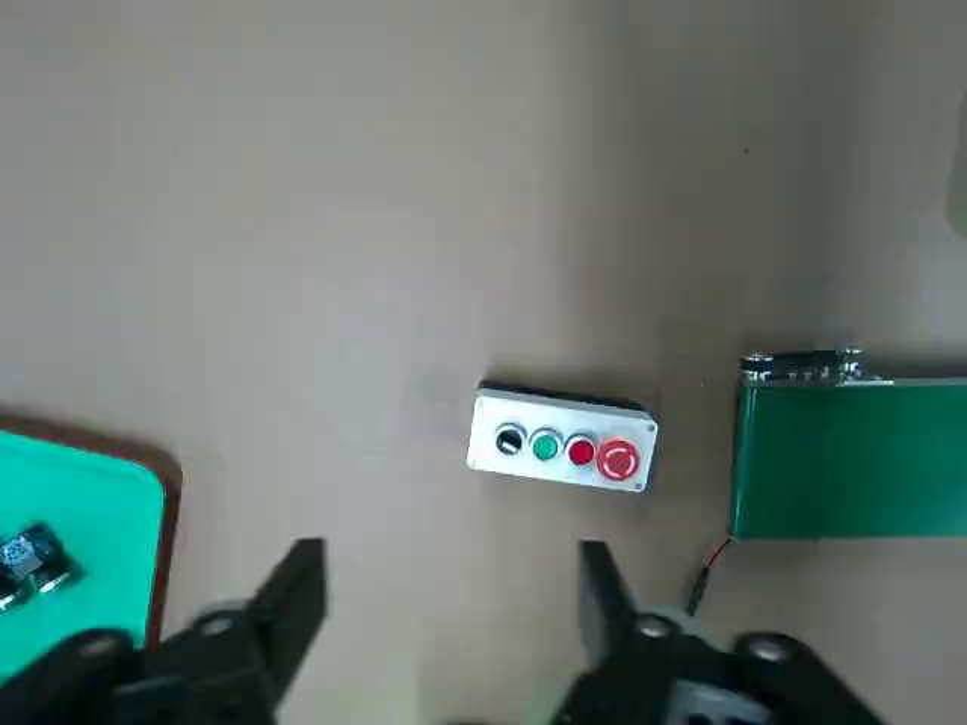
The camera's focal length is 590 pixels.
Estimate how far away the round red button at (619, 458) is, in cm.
53.2
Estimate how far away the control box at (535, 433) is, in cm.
54.8
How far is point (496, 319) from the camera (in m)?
0.588
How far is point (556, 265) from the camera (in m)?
0.576
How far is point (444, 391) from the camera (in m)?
0.605
